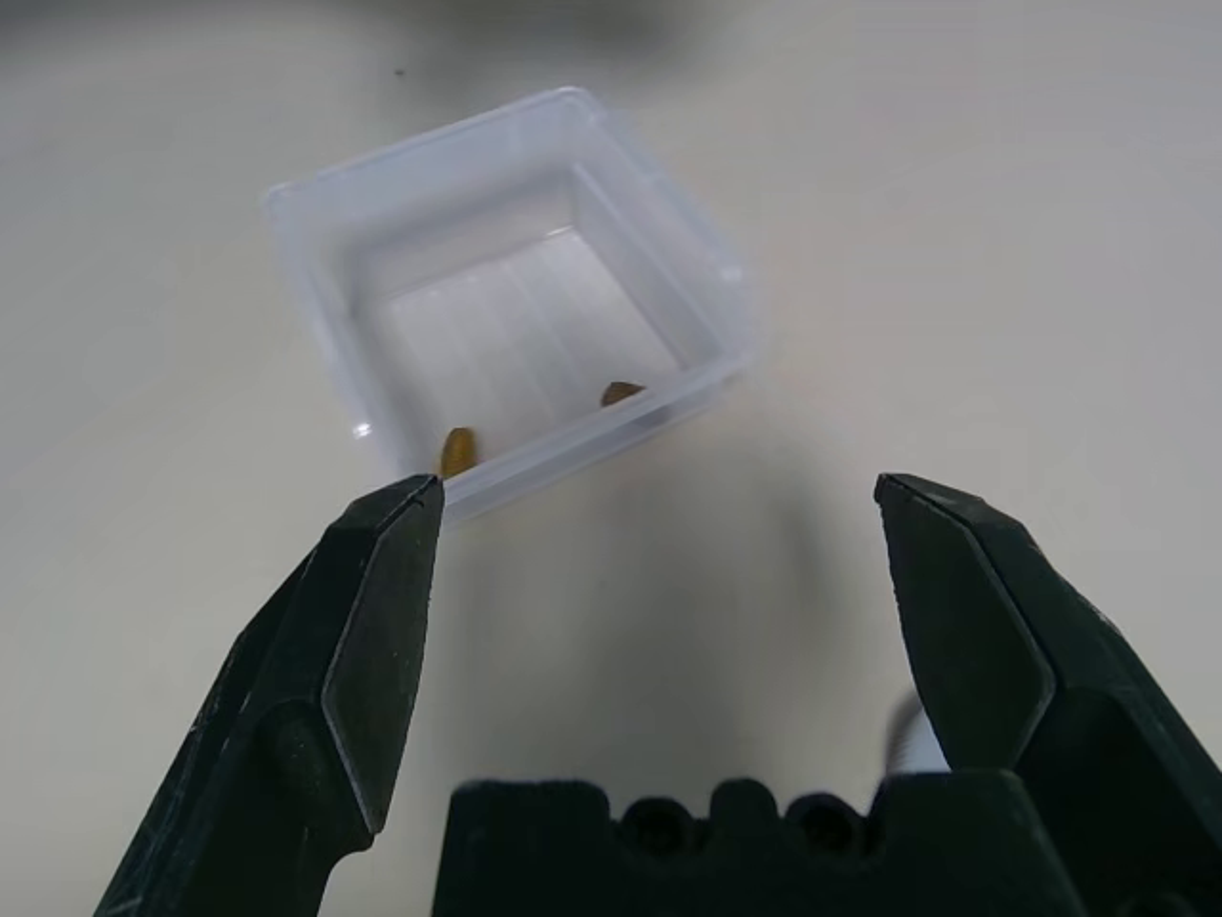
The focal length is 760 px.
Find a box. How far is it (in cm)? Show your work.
Position in the image: (518, 335)
Opposite edges: (336, 367), (696, 213)
Size in pixels = √((696 − 336)² + (367 − 213)²) = 392 px
Actual size ≈ 12.4 cm
Depth = focal length × actual size / size in pixels = 760 × 12.4 / 392 = 24.0 cm
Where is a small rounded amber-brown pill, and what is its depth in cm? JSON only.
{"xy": [461, 453], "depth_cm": 21.1}
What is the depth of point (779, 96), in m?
0.31
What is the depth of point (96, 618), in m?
0.20
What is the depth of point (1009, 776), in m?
0.06
